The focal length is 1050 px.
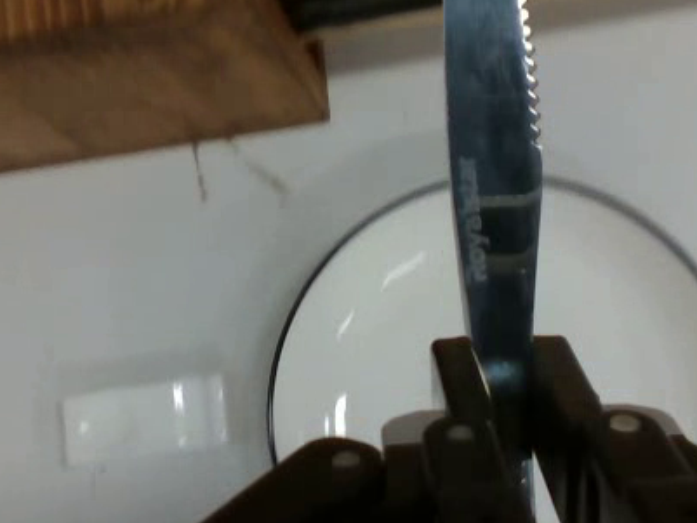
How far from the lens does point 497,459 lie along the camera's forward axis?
0.14 metres

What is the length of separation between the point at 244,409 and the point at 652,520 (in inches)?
13.57

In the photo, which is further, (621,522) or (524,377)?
(524,377)

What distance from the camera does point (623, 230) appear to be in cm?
41.7

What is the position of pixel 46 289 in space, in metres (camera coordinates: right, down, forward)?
(-0.137, 0.013, 0.477)

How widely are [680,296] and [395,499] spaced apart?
0.983ft

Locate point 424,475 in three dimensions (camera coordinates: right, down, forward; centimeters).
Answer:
(1.1, 3.0, 14.6)

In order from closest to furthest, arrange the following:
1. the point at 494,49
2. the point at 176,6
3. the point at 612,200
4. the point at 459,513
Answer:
the point at 459,513 < the point at 494,49 < the point at 176,6 < the point at 612,200

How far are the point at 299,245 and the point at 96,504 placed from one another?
0.468 ft

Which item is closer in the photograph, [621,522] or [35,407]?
[621,522]

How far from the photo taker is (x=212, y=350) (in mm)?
457

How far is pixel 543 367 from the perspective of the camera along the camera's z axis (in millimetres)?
180

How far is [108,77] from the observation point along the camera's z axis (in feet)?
1.25

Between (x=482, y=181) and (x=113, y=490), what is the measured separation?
0.32m

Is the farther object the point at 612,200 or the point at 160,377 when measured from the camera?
the point at 160,377

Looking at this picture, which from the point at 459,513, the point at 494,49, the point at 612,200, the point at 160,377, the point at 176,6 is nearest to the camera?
the point at 459,513

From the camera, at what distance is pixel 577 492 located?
15.8 centimetres

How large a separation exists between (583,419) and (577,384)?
1.5 centimetres

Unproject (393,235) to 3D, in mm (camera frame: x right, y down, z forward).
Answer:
(19, -11, 433)

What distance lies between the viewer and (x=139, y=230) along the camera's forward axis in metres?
0.47

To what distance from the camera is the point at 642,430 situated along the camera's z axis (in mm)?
149

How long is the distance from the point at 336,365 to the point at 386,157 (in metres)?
0.10

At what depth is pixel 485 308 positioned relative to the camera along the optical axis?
0.19 metres
